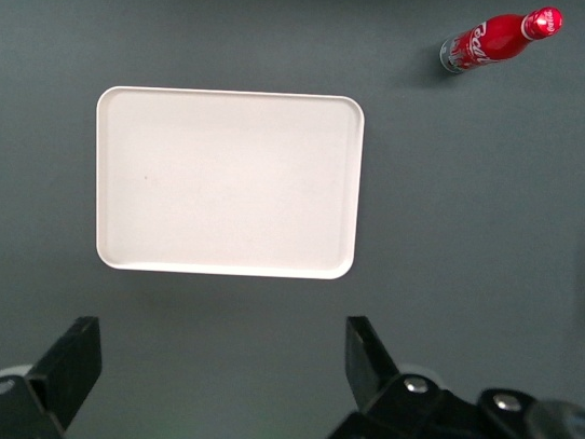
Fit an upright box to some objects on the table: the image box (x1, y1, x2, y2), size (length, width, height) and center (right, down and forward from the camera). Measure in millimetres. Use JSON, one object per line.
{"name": "red bottle", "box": [439, 6, 562, 73], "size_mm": [45, 44, 183], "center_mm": [227, -209, 506]}

